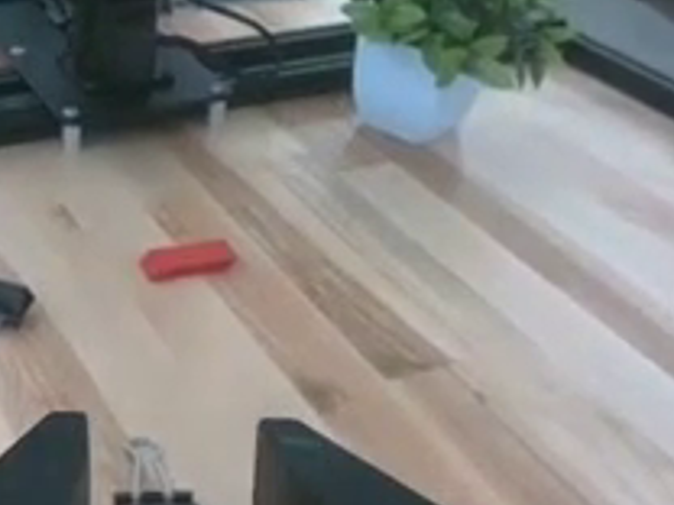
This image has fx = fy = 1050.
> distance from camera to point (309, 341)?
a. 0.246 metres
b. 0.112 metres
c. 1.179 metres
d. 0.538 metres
d. 0.538 metres
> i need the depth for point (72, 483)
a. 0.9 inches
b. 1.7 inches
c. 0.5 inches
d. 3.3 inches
d. 3.3 inches
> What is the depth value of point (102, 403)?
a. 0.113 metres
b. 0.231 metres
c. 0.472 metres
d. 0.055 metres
c. 0.472 metres
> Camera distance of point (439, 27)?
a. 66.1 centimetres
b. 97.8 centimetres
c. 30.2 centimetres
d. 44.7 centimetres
a. 66.1 centimetres
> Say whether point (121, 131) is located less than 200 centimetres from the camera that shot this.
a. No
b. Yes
b. Yes
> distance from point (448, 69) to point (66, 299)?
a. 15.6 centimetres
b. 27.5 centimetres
b. 27.5 centimetres
